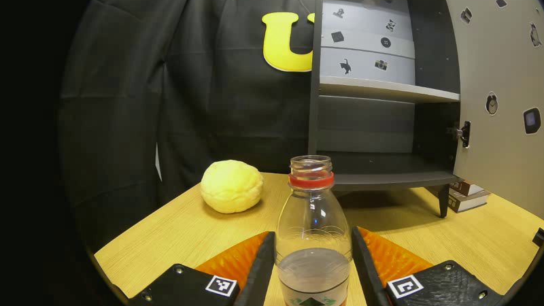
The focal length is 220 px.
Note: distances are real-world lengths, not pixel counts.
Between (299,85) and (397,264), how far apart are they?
30.46 inches

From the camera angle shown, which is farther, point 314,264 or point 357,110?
point 357,110

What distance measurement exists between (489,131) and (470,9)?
30.1cm

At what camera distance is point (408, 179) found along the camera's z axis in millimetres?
345

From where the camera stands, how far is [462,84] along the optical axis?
29.7 cm

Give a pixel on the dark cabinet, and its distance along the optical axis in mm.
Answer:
[386,92], 382 mm

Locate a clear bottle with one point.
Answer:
[313,262]

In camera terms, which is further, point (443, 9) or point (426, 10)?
point (426, 10)

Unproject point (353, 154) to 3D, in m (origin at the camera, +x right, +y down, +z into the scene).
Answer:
(0.229, 0.007, 0.579)

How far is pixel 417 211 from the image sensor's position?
0.450 metres

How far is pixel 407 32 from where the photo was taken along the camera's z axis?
1.706ft

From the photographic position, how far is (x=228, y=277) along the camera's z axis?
0.101m

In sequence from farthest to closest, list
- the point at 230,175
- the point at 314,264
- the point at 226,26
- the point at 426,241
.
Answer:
the point at 226,26 > the point at 230,175 > the point at 426,241 > the point at 314,264

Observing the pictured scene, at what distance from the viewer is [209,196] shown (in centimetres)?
48.5

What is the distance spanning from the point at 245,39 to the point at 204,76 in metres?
0.252

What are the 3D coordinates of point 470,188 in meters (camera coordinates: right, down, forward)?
(0.498, 0.130, 0.375)

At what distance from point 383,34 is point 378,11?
0.112 meters

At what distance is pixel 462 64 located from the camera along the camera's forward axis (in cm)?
28.3

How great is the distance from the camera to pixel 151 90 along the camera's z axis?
899mm
